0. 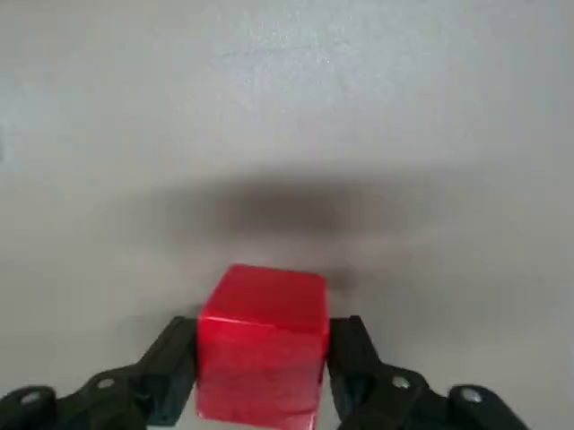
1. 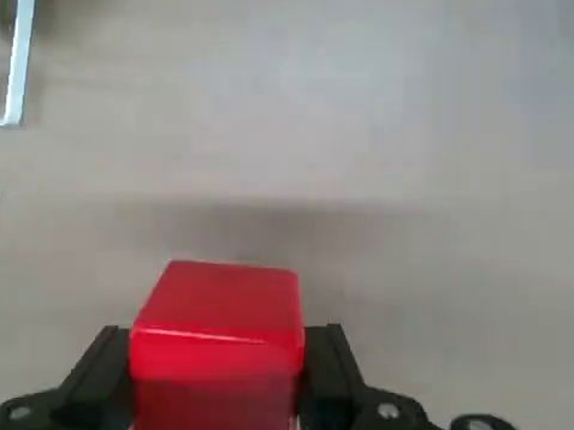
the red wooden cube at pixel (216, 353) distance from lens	5 inches
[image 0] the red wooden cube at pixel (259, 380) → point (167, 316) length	3 inches
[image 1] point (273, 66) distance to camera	10 inches
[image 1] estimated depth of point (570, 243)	11 inches
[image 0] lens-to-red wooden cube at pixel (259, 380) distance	5 inches
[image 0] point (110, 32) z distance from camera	6 inches
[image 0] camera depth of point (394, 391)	4 inches
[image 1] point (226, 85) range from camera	10 inches
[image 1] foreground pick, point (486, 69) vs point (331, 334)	Point (331, 334)
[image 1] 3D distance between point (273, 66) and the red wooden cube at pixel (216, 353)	7 inches
